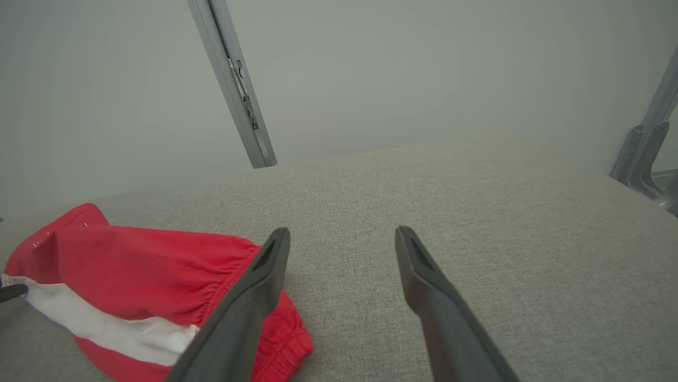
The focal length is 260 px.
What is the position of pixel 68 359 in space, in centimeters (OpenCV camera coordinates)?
(-20.2, 11.0, 18.5)

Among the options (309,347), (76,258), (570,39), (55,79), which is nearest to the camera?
(309,347)

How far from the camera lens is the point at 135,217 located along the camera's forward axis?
0.338 m

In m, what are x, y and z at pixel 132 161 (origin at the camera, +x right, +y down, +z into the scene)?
(-0.569, -0.143, 0.712)

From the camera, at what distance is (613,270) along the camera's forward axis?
0.180m

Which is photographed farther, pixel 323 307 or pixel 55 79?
pixel 55 79

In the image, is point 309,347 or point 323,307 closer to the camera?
point 309,347

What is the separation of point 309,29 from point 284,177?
1.225 ft

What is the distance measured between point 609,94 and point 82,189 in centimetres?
145.5

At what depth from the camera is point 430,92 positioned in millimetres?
609

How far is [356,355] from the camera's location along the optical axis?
16.1 cm

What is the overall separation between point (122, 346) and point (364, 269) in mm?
172

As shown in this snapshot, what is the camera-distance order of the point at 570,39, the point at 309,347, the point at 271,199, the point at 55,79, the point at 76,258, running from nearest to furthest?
the point at 309,347 → the point at 76,258 → the point at 271,199 → the point at 570,39 → the point at 55,79

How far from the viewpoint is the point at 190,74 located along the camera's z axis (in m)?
0.587

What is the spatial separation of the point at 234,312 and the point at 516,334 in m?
0.171

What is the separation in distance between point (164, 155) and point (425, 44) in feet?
2.325

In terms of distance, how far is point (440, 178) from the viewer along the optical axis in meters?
0.309

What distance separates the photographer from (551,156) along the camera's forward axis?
0.327 meters

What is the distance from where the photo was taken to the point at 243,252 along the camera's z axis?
0.175 meters

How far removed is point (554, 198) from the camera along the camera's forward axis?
253 millimetres

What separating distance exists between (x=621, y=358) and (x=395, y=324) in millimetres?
128

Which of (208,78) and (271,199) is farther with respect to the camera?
(208,78)

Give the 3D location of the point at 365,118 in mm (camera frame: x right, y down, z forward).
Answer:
(70, -238, 651)
